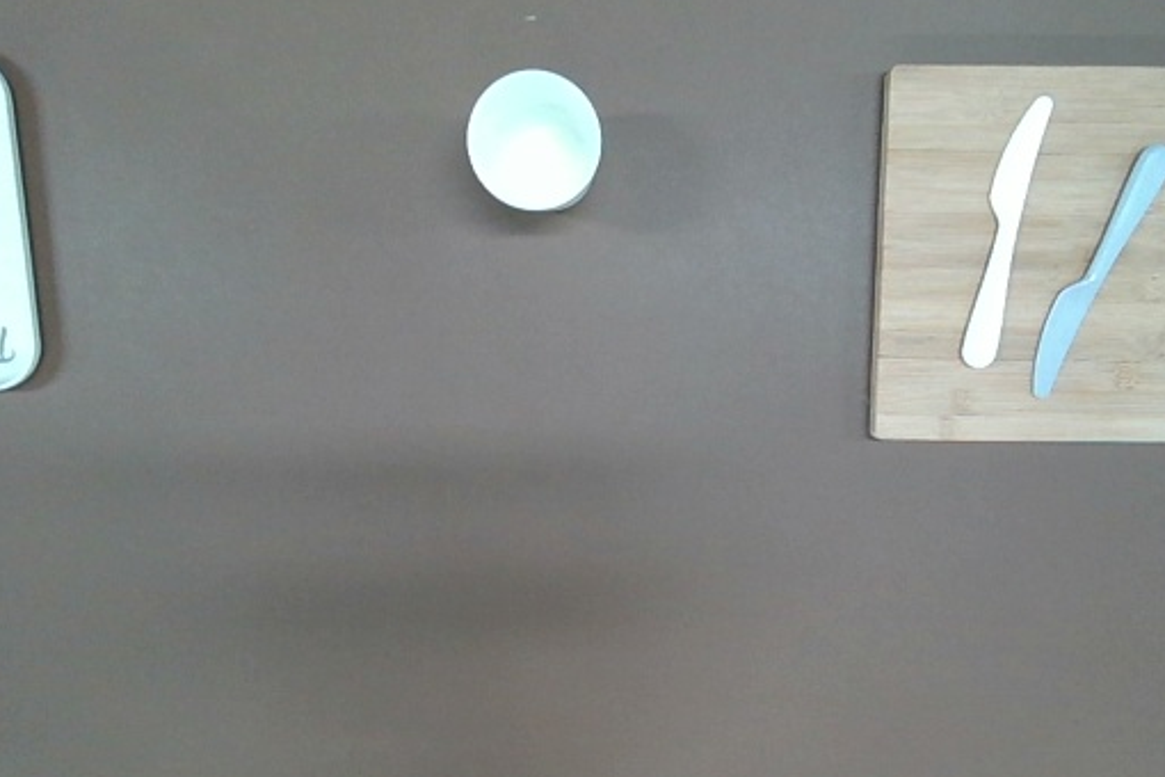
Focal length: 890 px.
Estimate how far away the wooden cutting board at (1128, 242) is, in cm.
57.0
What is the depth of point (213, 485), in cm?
61.4
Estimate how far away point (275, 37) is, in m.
0.567
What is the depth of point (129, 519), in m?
0.618
